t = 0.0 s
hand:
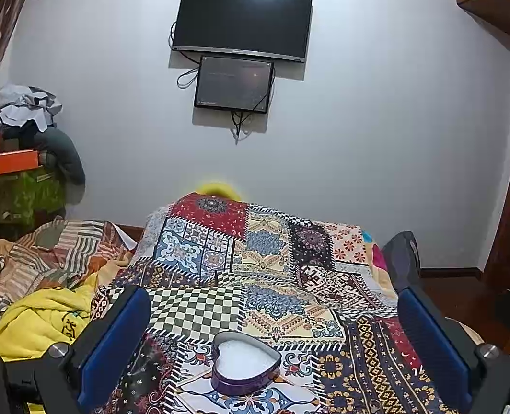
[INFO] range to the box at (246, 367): 36cm
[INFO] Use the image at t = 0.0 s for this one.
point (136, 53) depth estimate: 144cm
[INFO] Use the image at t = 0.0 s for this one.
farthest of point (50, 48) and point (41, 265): point (50, 48)
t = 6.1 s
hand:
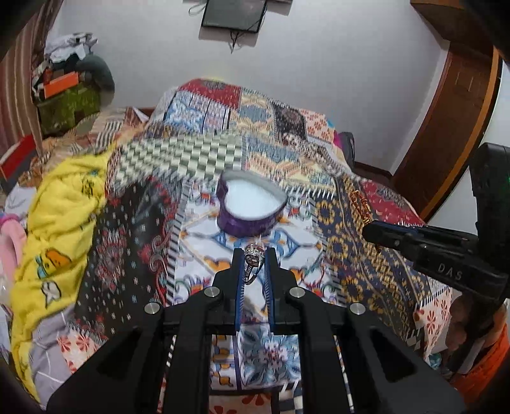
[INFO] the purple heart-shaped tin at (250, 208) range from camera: 25cm
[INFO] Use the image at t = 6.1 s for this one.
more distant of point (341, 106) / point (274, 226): point (341, 106)
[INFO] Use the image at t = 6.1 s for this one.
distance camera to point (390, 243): 13cm
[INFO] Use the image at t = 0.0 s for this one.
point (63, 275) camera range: 79cm
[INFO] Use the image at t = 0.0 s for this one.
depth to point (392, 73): 150cm
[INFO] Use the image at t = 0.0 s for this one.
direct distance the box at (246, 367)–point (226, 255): 48cm
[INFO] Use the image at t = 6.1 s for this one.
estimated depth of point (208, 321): 6cm
